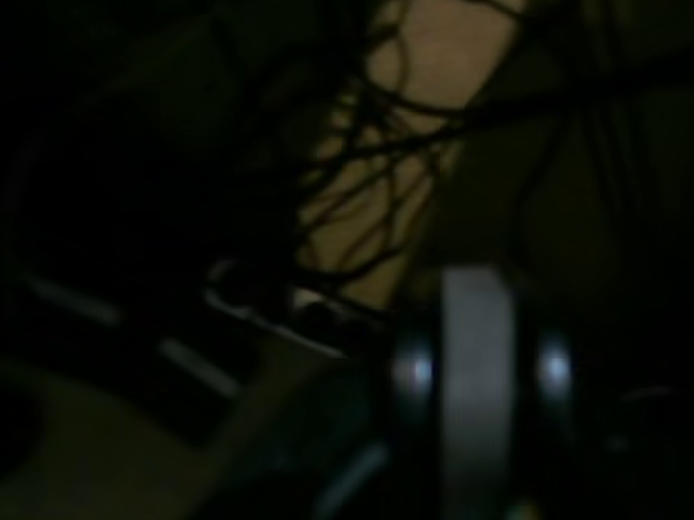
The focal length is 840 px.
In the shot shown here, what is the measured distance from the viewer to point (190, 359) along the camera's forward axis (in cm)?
86.0

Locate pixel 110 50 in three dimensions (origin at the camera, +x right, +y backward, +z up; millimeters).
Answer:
(-229, -907, 203)

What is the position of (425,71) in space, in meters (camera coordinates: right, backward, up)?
(0.085, -0.890, 0.190)

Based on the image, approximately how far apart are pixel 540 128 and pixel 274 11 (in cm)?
29.6

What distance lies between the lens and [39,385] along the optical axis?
91.5 centimetres

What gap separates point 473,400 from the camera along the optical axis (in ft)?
0.304

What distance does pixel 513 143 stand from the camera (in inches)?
34.45

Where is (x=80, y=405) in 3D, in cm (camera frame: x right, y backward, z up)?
(-27.5, -90.8, -15.6)

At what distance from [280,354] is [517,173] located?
0.309 meters

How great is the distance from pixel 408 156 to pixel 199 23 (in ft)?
0.811

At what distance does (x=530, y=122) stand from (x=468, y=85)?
0.241ft

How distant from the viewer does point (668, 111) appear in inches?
33.36

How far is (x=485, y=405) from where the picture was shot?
0.093 metres

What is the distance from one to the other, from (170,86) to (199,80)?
0.099 ft

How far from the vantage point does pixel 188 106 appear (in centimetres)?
91.4

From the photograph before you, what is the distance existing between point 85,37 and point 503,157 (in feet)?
1.418

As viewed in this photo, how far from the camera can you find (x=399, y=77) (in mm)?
893

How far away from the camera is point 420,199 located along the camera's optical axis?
0.877m
